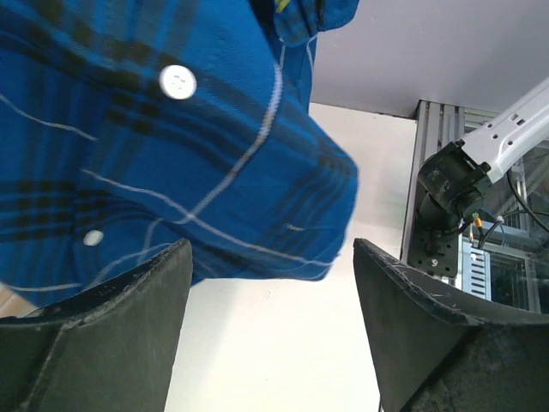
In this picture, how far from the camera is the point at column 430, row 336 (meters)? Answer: 0.076 meters
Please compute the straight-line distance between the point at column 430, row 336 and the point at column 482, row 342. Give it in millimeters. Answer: 20 millimeters
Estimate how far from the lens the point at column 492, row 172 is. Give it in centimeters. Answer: 41.6 centimeters
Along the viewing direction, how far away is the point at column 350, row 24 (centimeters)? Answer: 65.0 centimeters
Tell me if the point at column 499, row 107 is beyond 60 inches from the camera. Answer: no
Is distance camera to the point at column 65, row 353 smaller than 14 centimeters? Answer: yes
